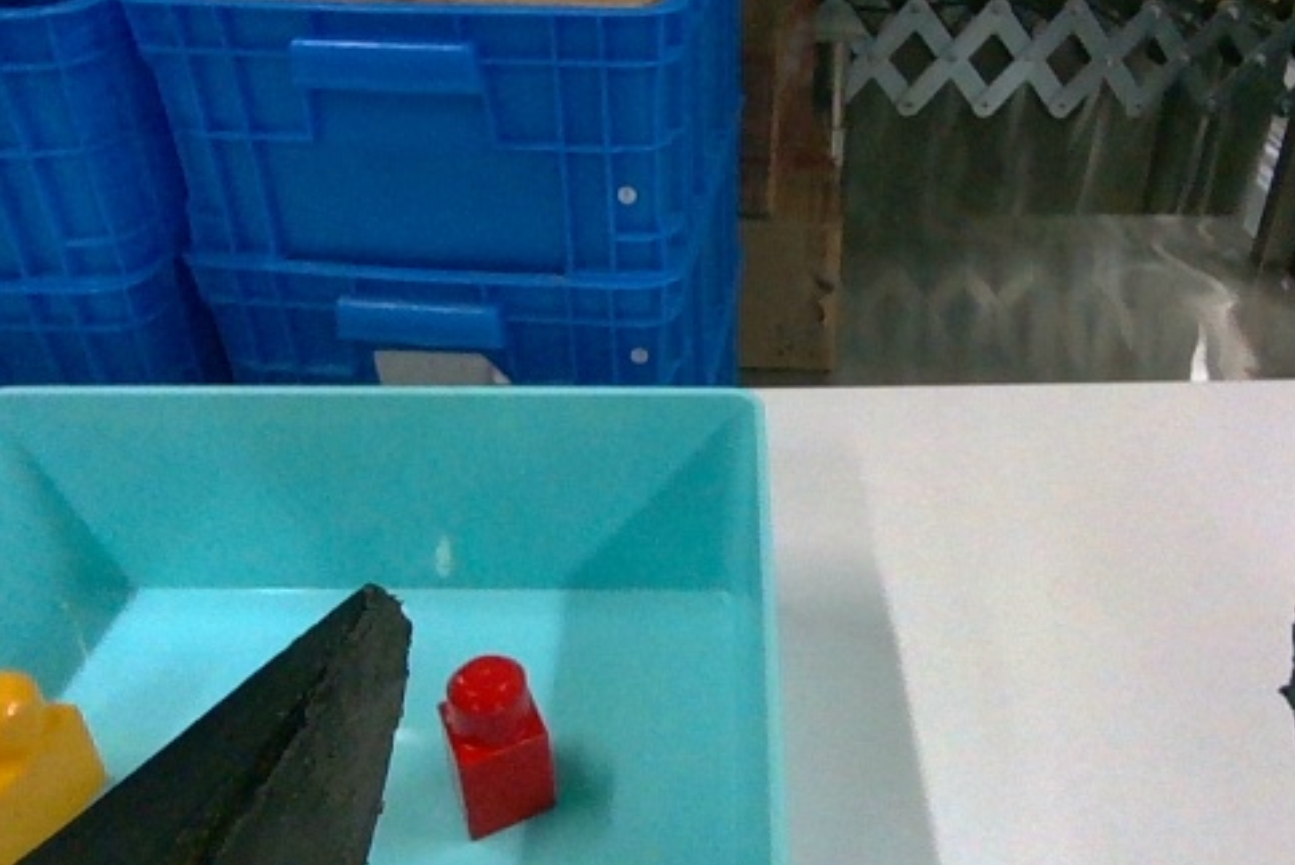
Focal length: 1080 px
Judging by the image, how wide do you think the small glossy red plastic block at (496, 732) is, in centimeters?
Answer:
Around 3.1 centimeters, I'd say.
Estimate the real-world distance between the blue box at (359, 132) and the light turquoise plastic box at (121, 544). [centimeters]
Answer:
26.8 centimeters
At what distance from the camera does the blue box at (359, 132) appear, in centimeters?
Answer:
Around 61.9 centimeters.
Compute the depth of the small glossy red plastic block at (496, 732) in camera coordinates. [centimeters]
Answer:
Maybe 35.3 centimeters.
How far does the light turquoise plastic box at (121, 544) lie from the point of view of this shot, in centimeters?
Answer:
Estimated at 46.3 centimeters.
